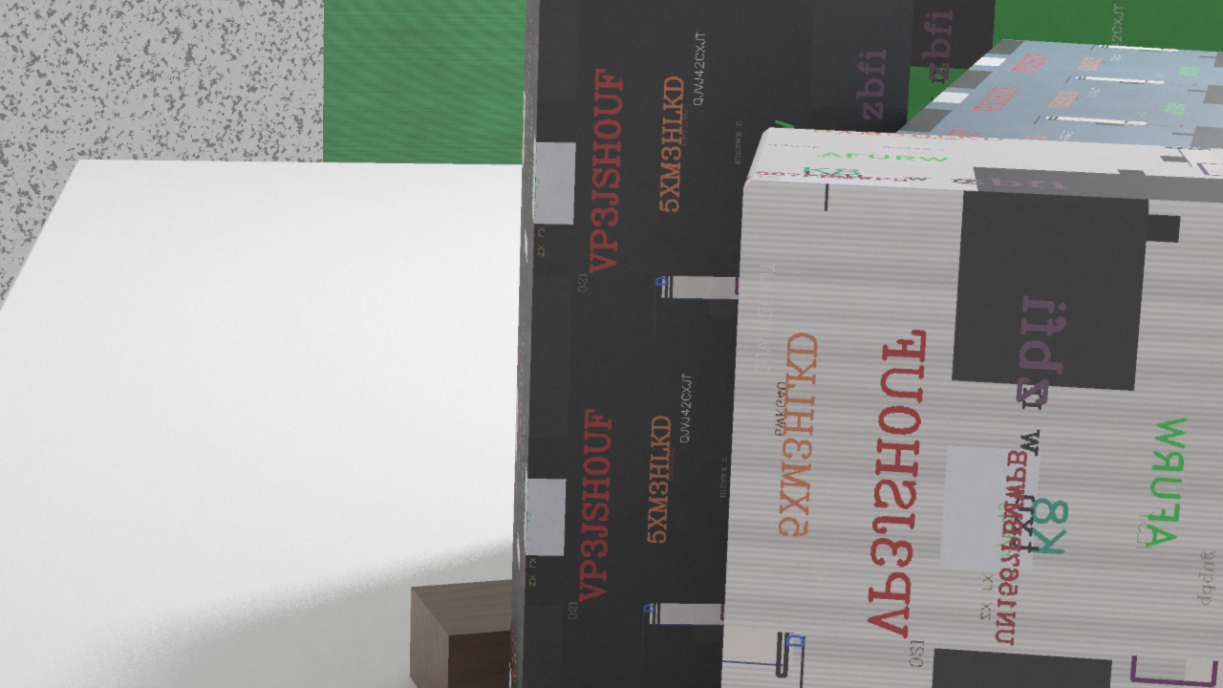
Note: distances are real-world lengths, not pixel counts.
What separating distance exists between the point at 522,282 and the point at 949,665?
0.862 feet

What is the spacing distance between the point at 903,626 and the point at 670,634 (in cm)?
21.6

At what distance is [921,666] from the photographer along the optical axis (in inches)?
10.60

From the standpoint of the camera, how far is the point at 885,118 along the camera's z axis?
0.46 m

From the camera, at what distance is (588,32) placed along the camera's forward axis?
1.493 feet

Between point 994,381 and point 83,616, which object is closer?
point 994,381

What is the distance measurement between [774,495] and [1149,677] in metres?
0.04

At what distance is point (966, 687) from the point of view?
26.9 cm

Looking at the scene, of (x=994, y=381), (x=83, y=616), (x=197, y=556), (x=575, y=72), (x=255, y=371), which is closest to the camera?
(x=994, y=381)

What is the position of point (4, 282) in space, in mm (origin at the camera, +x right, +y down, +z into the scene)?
(-896, -91, 3721)

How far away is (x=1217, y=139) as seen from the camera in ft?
1.45

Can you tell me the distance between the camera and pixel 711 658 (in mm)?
484

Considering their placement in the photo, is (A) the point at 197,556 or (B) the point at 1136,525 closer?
(B) the point at 1136,525

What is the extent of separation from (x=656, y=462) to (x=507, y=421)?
0.35 metres

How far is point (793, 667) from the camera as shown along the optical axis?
271mm

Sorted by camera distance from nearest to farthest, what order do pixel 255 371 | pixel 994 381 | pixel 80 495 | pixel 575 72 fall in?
pixel 994 381 < pixel 575 72 < pixel 80 495 < pixel 255 371

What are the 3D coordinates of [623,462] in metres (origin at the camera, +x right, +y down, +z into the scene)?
(0.002, 0.022, 0.474)

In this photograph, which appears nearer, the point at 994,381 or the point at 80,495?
the point at 994,381

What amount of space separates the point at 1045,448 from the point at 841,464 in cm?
2.1

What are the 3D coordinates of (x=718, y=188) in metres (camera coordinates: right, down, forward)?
(0.020, -0.029, 0.463)

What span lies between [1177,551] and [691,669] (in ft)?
0.75

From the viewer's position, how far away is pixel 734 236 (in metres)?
0.47

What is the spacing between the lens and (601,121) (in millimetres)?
459
